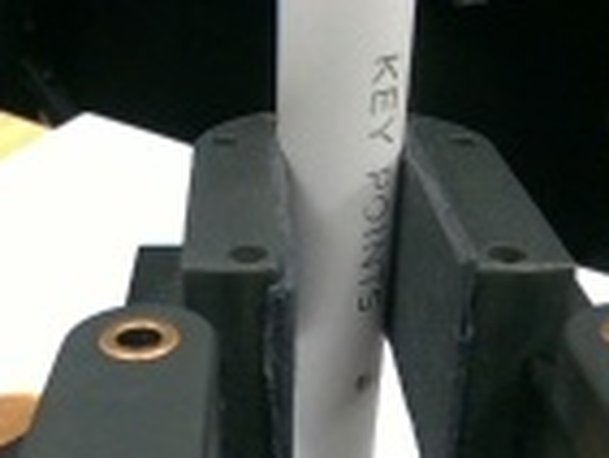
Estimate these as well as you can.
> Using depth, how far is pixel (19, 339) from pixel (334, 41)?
33.5cm or so.
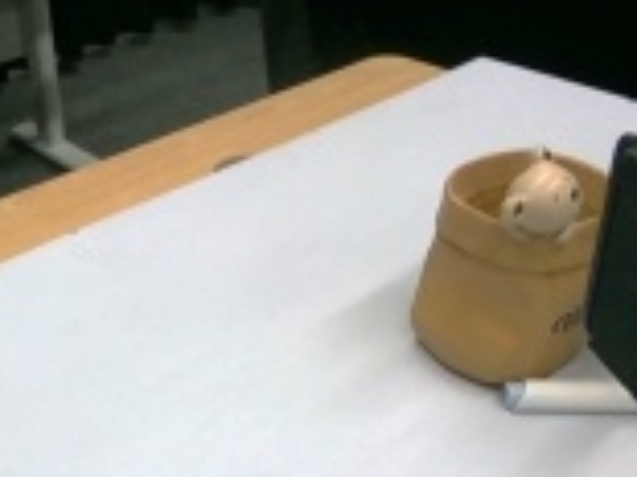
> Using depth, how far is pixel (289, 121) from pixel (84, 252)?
24.8cm or so.
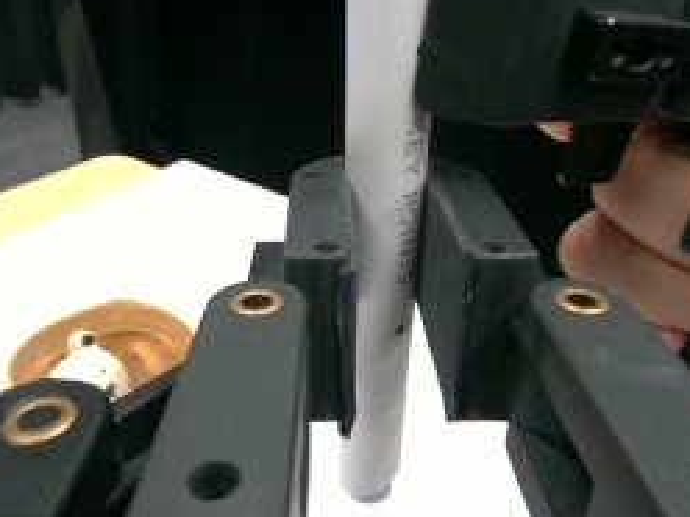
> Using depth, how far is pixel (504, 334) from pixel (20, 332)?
35.3cm or so.
